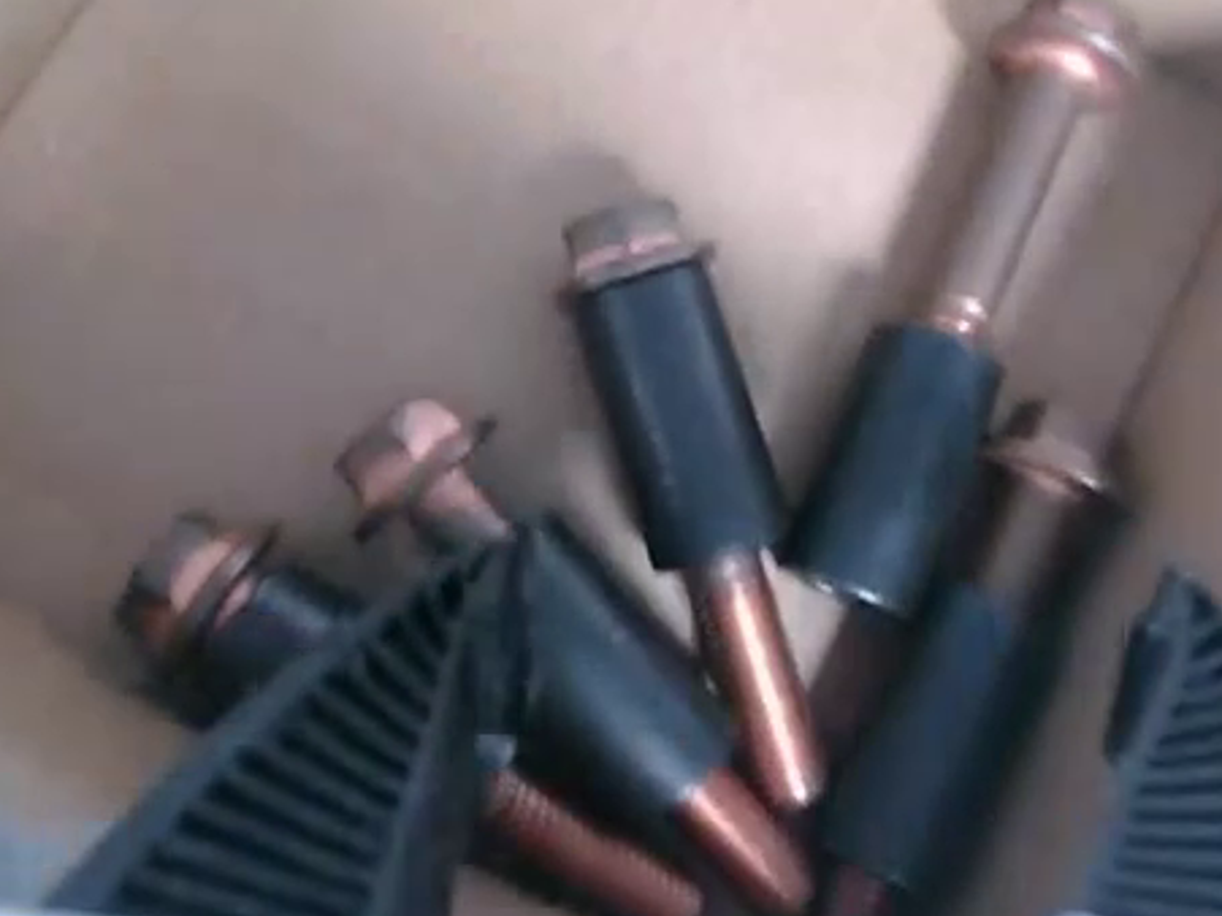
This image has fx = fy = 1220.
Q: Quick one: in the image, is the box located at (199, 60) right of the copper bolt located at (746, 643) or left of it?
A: Left.
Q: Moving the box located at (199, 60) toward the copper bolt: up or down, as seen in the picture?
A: Down.
